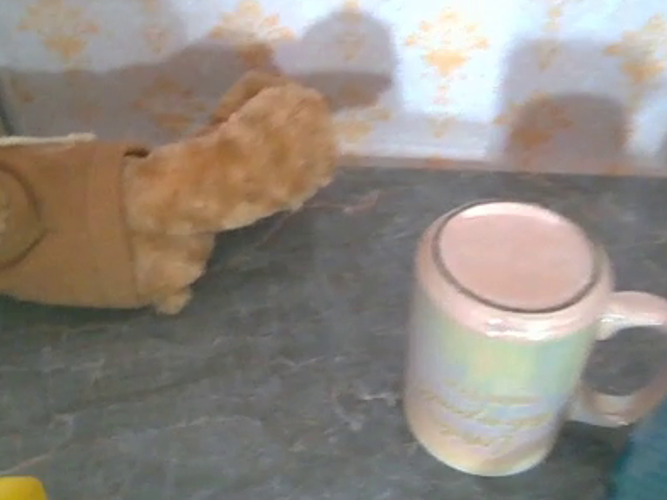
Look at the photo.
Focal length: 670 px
How far back from the lens is the teddy bear near (53, 210) (centimetres)? -> 36.0 centimeters
How far back from the lens is the surface at (208, 448) (centimetres)? -> 35.2 centimeters
How far back from the lens is the cream mug near (501, 337) (centimetres)? -> 26.4 centimeters
How far back from the lens is the surface at (627, 206) (centimetres)? -> 49.1 centimeters
